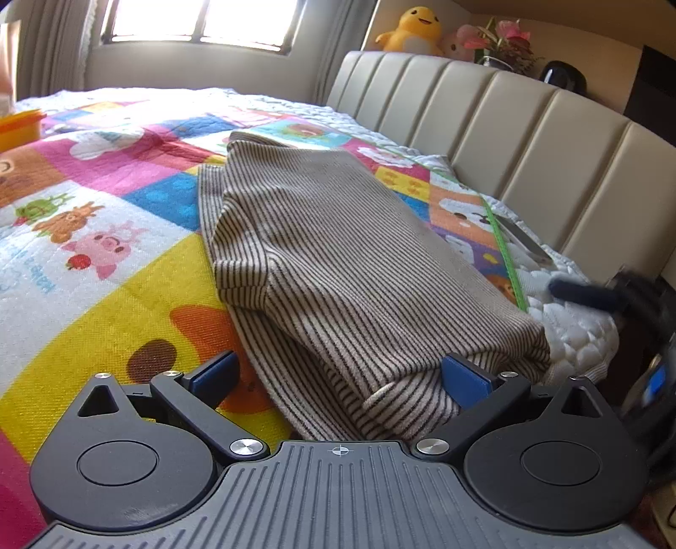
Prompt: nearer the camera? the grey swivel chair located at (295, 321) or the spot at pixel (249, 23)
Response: no grey swivel chair visible

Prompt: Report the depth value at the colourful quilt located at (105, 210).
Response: 21.4 centimetres

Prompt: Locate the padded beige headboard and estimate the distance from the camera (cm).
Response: (507, 126), 58.1 centimetres

